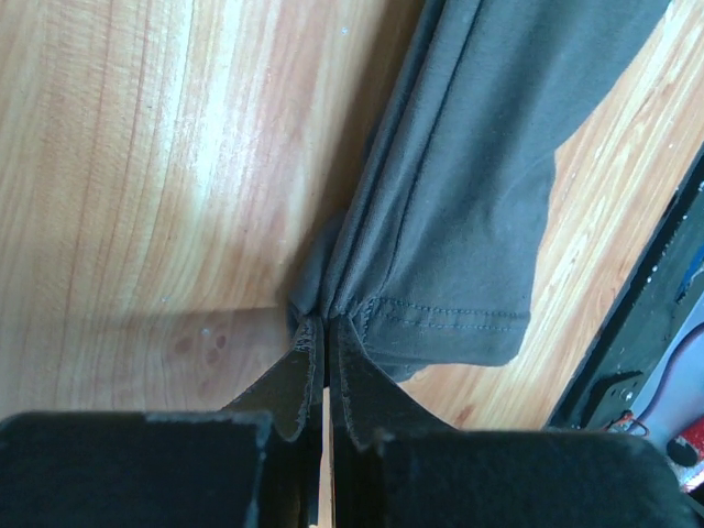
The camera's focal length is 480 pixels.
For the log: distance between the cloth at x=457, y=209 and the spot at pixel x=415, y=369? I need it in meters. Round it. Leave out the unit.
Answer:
0.06
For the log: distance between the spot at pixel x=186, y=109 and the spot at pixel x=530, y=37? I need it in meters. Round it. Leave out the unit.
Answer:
0.10
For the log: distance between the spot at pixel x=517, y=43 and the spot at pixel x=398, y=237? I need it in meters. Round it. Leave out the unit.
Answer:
0.07
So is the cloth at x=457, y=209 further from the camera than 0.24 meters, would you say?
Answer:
no
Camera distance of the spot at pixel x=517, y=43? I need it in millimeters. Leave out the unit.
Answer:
143
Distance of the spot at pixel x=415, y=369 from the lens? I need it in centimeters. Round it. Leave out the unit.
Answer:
18
